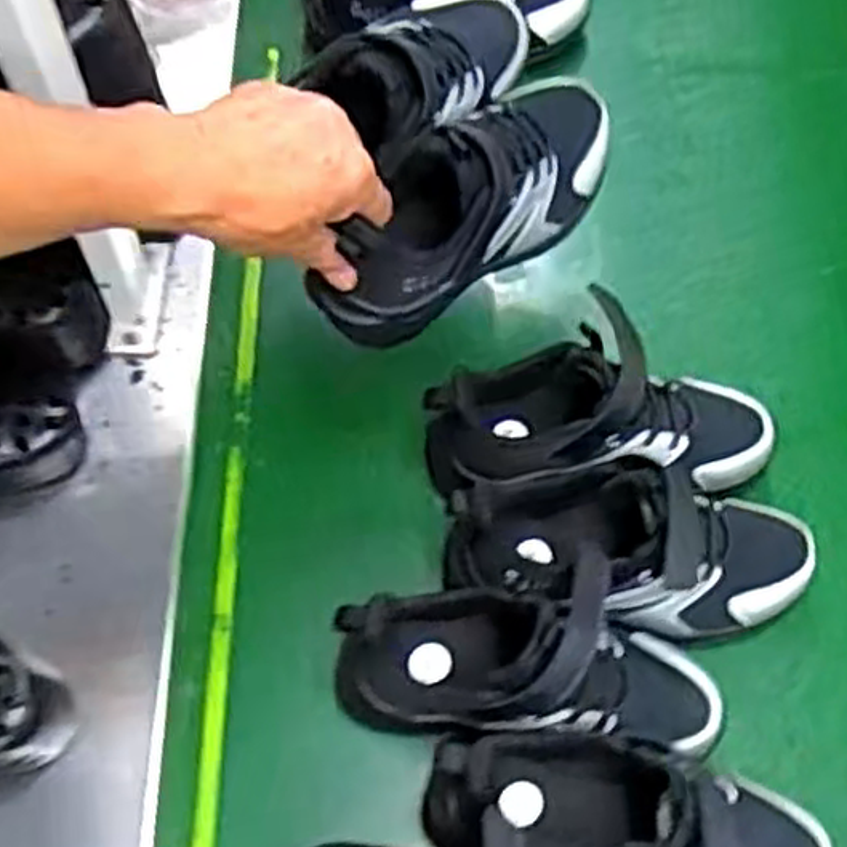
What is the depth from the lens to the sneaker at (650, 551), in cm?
64.0
